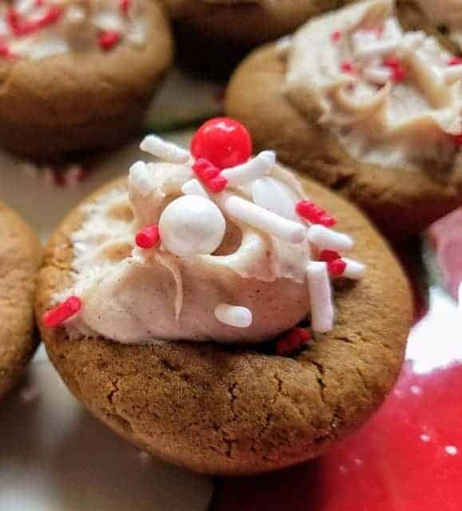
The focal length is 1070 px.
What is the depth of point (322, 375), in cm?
12.8
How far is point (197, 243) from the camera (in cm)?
12.0
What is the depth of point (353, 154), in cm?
15.3
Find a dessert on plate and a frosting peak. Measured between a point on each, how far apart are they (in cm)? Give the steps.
Dessert on plate: pixel (224, 306), depth ≈ 12.3 cm
Frosting peak: pixel (206, 251), depth ≈ 12.2 cm
Offset across the image ≈ 0.7 cm
Depth offset = 12.3 − 12.2 = 0.1 cm
Total distance = √(offset across the image² + depth offset²) = √(0.7² + 0.1²) = 0.7 cm
